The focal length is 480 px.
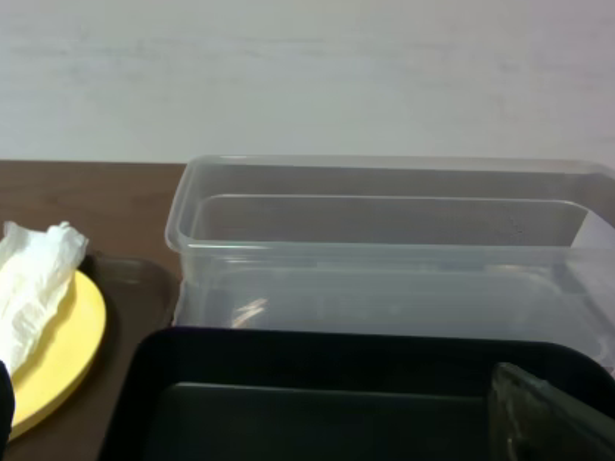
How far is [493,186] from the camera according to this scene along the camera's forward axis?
397 millimetres

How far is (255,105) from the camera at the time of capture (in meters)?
0.569

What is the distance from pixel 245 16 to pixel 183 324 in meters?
0.356

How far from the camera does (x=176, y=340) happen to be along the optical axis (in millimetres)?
288

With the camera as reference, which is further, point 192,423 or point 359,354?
point 359,354

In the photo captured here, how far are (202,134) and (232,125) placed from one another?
39 mm

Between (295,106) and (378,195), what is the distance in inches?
9.02

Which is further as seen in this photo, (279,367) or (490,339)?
(490,339)

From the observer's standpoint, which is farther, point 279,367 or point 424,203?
point 424,203

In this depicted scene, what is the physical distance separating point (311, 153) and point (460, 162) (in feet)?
0.799

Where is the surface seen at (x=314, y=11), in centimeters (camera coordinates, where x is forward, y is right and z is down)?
(52.4, 0.7, -23.9)

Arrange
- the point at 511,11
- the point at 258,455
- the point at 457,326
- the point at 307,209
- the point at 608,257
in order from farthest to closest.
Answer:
the point at 511,11
the point at 307,209
the point at 457,326
the point at 608,257
the point at 258,455

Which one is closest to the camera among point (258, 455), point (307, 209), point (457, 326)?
point (258, 455)

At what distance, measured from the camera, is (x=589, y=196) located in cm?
39.8

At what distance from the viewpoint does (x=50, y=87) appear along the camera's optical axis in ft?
1.771

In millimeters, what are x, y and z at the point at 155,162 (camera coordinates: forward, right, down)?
(596, -196, -87)

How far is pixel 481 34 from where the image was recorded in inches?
21.69

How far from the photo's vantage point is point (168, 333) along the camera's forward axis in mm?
285

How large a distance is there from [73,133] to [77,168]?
0.045 metres

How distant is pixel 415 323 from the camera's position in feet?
1.053

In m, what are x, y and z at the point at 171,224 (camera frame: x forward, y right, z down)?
(0.277, -0.081, -0.003)

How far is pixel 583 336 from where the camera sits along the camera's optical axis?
33.7cm

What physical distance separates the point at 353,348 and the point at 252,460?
0.087m
